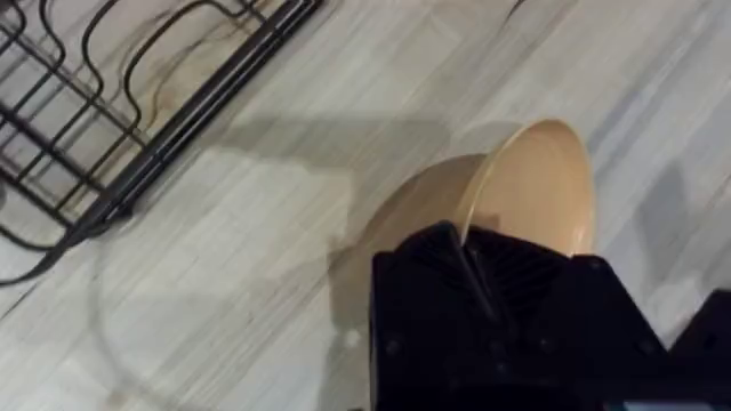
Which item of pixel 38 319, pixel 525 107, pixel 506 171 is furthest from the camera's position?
pixel 525 107

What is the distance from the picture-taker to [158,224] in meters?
0.27

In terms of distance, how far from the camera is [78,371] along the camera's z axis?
0.26m

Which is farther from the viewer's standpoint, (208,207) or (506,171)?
(208,207)

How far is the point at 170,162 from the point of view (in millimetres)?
273

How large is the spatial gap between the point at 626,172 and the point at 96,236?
38.6 centimetres

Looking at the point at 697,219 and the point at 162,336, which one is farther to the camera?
the point at 697,219

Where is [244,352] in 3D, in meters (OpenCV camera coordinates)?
(-0.078, 0.095, 0.277)

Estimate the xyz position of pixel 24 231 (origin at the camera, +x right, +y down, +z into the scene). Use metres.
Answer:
(-0.210, 0.013, 0.258)

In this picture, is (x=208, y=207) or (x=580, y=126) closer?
(x=208, y=207)

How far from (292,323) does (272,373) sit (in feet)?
0.12

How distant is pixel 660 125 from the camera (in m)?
0.34

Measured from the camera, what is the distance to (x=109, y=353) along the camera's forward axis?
263 mm

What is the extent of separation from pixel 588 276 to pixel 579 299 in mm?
16

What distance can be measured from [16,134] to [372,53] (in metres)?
0.23

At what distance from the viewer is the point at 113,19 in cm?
27.0

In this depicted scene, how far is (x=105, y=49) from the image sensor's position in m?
0.27

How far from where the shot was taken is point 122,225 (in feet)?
0.88

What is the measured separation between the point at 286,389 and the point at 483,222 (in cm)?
17.7

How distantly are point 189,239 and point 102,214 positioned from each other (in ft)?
0.22

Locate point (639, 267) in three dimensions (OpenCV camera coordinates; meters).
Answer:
(0.218, 0.046, 0.327)

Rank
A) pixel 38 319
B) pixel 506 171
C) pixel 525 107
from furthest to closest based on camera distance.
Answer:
pixel 525 107
pixel 38 319
pixel 506 171

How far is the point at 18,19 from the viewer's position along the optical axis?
0.26 metres
